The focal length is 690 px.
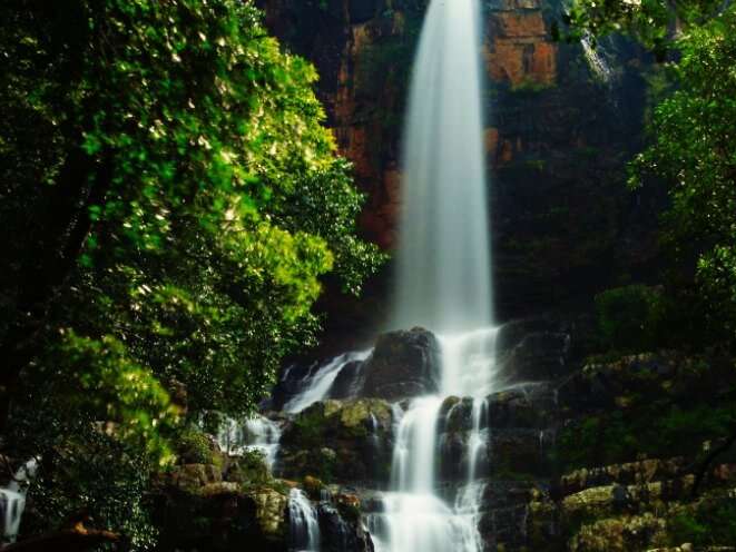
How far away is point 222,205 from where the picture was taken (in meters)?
5.37

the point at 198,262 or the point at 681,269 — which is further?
the point at 681,269

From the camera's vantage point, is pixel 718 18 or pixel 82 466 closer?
pixel 718 18

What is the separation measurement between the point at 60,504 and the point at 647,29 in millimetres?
9120

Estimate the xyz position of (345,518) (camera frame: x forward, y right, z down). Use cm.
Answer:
(1894, -61, 662)

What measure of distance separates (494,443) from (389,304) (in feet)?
64.5

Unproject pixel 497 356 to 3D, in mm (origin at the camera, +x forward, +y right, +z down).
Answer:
(35473, 6620, 4137)

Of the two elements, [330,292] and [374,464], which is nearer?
[374,464]

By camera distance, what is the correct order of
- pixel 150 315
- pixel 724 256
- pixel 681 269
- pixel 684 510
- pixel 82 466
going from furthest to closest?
pixel 681 269, pixel 684 510, pixel 724 256, pixel 82 466, pixel 150 315

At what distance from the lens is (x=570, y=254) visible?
40608 millimetres

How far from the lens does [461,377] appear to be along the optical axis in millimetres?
34825

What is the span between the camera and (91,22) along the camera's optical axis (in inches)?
182

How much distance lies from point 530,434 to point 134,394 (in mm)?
22124

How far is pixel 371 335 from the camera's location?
4397cm

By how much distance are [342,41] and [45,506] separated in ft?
134

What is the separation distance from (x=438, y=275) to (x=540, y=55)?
15032mm

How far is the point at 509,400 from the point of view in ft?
87.4

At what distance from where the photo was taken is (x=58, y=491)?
9.84 metres

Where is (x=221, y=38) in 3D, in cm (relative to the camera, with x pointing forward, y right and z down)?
(502, -106, -172)

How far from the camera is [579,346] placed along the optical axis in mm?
31960

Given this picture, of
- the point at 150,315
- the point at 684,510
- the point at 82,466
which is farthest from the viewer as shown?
the point at 684,510

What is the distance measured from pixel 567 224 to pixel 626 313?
12554mm

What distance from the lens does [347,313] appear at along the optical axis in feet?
143
